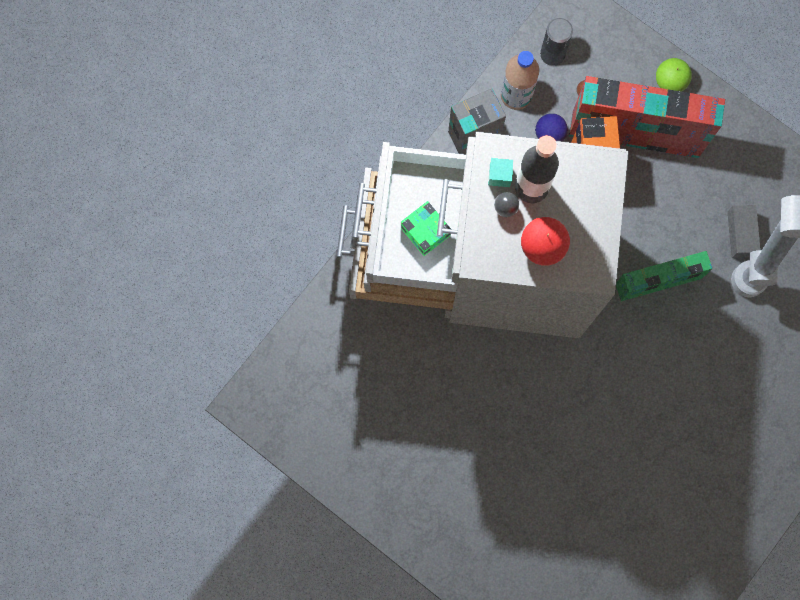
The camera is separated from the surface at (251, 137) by 369 centimeters.
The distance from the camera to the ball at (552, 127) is 268 centimeters.
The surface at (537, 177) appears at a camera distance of 212 centimeters.
